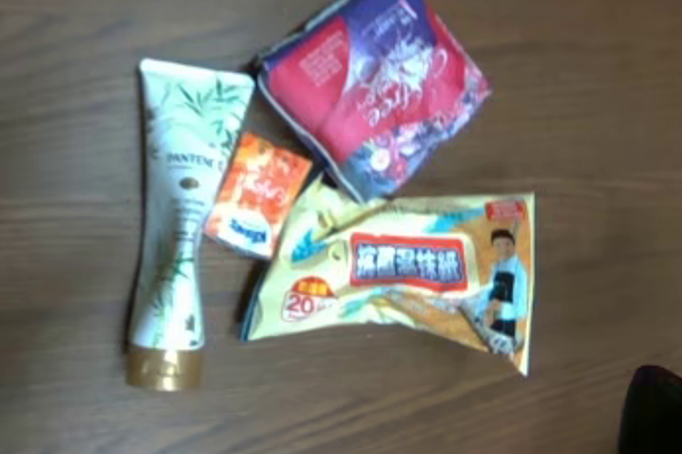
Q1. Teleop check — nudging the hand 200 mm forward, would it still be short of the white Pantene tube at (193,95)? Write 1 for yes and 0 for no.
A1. 1

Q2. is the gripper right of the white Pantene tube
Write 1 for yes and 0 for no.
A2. 1

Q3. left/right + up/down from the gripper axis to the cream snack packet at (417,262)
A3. 98 mm to the right, then 188 mm down.

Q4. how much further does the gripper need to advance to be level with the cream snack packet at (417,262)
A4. 316 mm.

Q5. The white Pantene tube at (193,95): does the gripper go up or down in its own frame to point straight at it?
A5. Down.

